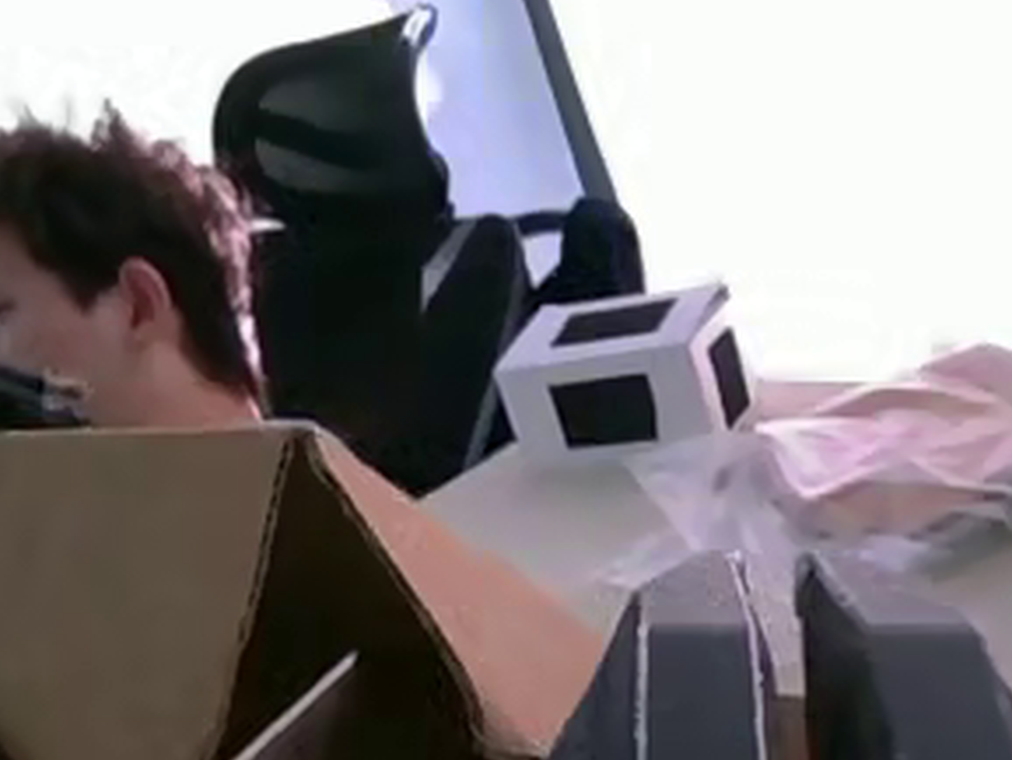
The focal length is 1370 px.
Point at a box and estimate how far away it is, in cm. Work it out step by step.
Pixel: (607, 376)
Edges: (503, 392), (738, 358)
Apparent size = √((738 − 503)² + (392 − 358)²) = 237 px
True size ≈ 13.6 cm
Depth = focal length × true size ÷ apparent size = 1370 × 13.6 ÷ 237 = 78.6 cm
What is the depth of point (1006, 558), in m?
0.533
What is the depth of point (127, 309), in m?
0.928
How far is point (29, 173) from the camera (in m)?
0.912
